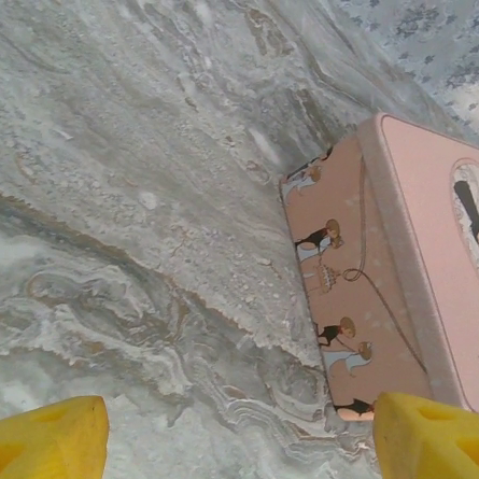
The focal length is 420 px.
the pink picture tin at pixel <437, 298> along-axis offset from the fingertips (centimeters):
12.5
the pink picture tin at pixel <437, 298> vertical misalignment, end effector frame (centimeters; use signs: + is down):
4.4
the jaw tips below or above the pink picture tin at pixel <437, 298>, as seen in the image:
below
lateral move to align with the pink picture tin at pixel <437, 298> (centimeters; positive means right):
10.6
